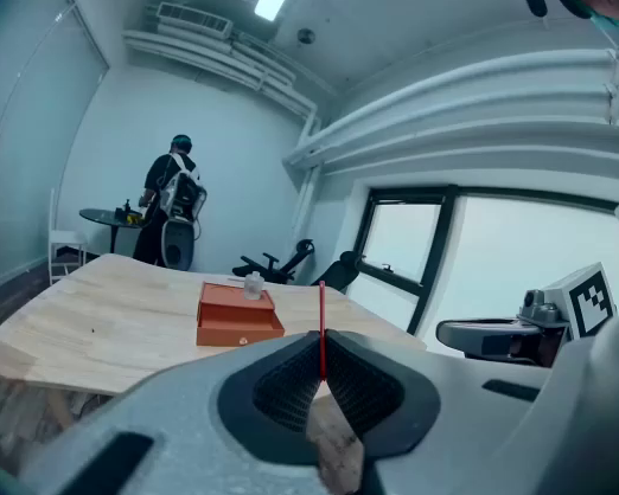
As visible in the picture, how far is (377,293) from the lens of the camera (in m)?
1.650

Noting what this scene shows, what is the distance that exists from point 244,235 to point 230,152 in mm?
1122

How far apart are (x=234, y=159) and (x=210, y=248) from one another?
1.204m

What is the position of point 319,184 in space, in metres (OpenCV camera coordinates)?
(0.136, -0.871, 2.371)

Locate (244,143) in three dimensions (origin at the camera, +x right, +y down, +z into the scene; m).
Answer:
(-0.872, -1.382, 2.130)

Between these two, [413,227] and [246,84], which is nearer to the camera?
[413,227]

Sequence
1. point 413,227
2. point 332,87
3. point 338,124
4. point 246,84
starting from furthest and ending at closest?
point 332,87 > point 246,84 > point 413,227 > point 338,124

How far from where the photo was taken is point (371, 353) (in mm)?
78

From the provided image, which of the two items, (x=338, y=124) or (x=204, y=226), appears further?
(x=204, y=226)

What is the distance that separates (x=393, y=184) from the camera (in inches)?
63.69

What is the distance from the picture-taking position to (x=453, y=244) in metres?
1.157

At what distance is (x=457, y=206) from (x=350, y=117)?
3.573 feet

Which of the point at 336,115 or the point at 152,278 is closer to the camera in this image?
the point at 152,278

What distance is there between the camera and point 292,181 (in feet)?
8.399

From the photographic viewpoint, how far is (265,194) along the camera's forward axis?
2.407 meters

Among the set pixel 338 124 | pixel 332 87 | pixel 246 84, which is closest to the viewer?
pixel 338 124

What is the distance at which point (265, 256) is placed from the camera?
2.572 meters

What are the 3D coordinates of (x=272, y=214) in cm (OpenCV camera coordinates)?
(-53.4, -46.5, 251.3)

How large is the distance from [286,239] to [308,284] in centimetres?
69.4

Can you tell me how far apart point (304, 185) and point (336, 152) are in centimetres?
72.9

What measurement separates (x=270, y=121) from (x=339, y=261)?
216.3cm

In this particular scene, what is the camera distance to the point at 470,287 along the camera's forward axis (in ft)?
3.328

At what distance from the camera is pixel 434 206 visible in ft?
4.412
